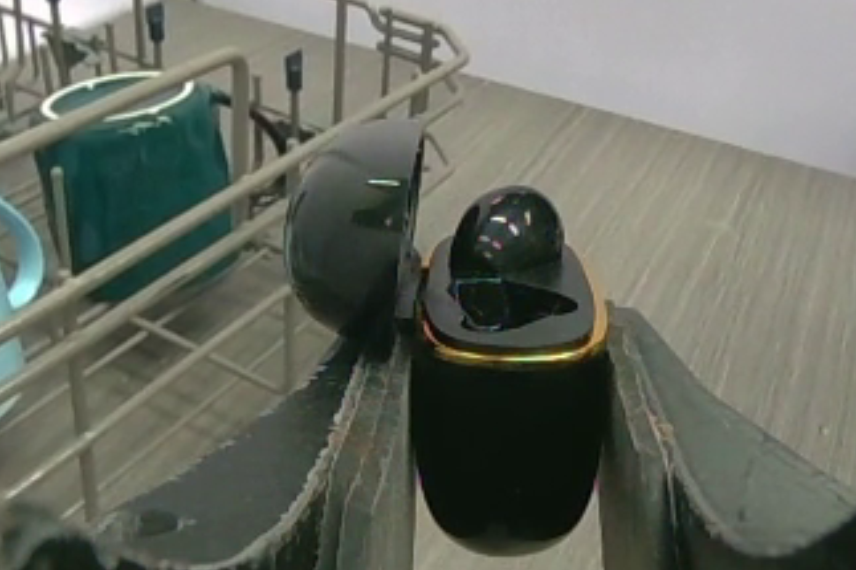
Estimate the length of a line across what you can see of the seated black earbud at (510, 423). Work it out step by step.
True span ≈ 4.5 cm
Edge pixels: (510, 189), (510, 552)
Span in the image = 552 - 189 = 363 px
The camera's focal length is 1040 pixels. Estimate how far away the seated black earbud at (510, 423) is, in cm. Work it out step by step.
Distance from the camera = focal length × true span / span in the image = 1040 × 4.5 / 363 = 12.9 cm
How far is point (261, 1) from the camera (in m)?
0.947
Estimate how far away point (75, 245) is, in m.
0.477
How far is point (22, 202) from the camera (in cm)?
59.8
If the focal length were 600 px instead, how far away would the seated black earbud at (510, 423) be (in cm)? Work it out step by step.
Distance from the camera = focal length × true span / span in the image = 600 × 4.5 / 363 = 7.4 cm
